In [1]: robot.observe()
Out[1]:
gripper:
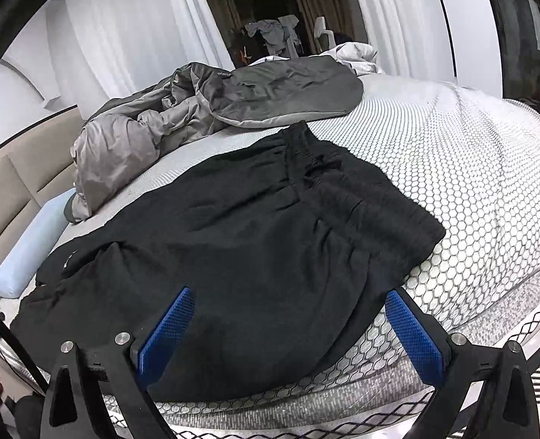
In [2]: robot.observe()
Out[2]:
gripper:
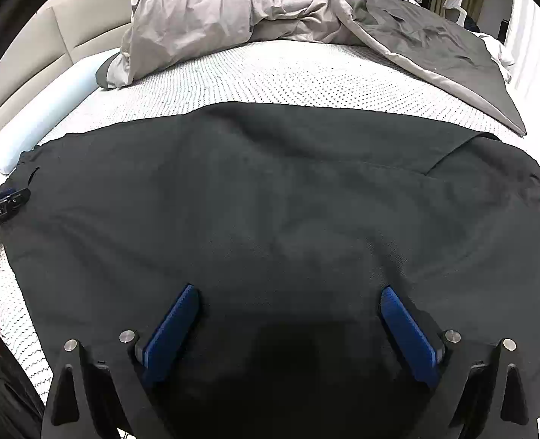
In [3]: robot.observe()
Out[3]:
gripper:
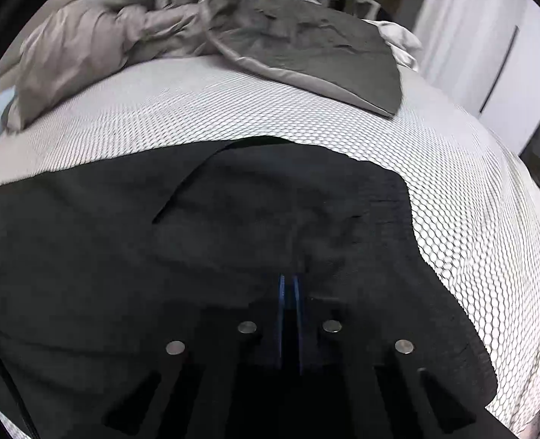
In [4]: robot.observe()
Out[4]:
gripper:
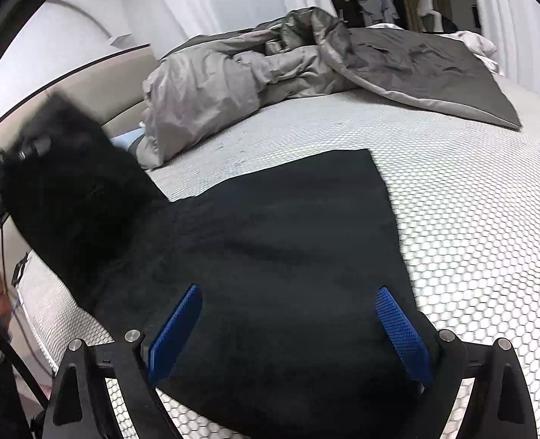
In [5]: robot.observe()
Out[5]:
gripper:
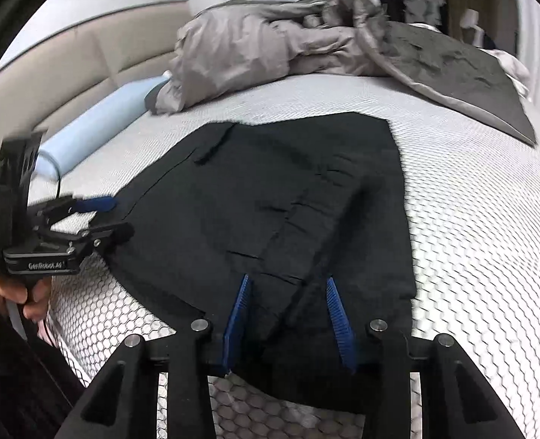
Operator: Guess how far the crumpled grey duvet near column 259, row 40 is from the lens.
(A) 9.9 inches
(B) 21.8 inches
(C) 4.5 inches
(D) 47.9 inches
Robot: (B) 21.8 inches
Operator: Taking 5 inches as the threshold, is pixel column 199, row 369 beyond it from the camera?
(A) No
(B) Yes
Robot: (A) No
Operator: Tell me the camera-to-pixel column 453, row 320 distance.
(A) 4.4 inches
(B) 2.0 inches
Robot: (A) 4.4 inches
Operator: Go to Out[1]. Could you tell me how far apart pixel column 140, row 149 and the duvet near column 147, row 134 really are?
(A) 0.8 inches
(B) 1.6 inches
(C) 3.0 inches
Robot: (C) 3.0 inches
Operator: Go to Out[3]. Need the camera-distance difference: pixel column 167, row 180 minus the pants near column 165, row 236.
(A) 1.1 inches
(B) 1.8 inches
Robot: (A) 1.1 inches
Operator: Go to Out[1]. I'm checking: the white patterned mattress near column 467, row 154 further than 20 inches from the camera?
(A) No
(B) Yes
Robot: (A) No
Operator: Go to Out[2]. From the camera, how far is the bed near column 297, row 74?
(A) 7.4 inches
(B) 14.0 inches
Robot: (B) 14.0 inches
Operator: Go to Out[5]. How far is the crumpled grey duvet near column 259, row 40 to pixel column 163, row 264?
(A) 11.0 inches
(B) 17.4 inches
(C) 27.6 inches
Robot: (C) 27.6 inches
